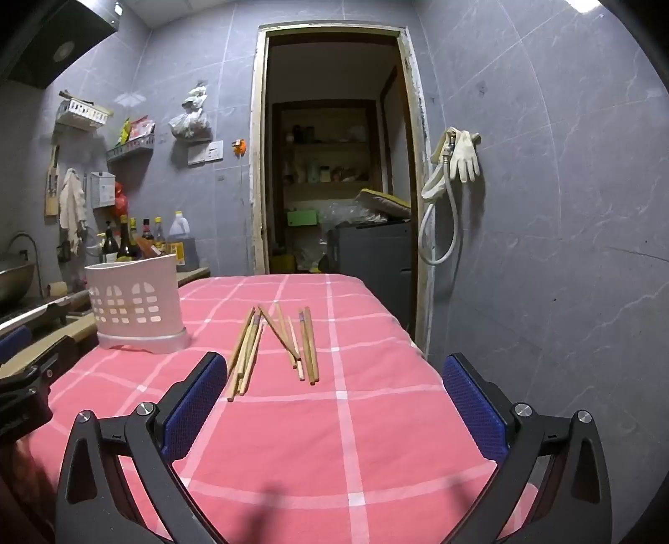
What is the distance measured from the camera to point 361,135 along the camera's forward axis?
209.0 centimetres

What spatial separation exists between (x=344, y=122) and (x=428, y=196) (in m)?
1.672

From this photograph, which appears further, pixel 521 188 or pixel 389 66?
pixel 389 66

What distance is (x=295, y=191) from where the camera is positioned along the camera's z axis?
2.201 m

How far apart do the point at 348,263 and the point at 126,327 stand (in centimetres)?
120.5

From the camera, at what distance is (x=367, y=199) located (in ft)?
4.706

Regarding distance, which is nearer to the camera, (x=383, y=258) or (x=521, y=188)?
(x=521, y=188)

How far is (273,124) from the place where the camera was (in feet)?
6.563

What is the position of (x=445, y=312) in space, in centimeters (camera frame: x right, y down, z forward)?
(51.8, 14.9, 108.5)

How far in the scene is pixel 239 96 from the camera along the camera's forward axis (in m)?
0.870

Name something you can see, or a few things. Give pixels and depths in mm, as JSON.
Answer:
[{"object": "tiled wall", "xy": [544, 251], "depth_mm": 499}, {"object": "pink checked tablecloth", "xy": [343, 440], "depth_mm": 158}, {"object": "open doorway", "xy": [335, 168], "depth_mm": 2179}]

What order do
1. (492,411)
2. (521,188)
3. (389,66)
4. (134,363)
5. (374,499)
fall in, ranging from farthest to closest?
(389,66), (521,188), (134,363), (374,499), (492,411)

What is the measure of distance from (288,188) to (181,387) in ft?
7.565

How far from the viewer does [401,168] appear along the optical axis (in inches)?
66.98

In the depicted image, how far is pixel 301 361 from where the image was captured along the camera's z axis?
0.269 meters

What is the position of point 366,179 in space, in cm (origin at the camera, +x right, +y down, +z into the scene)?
(31.8, -90.8, 220.9)

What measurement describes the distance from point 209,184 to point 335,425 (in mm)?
1060

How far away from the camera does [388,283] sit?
144.7cm
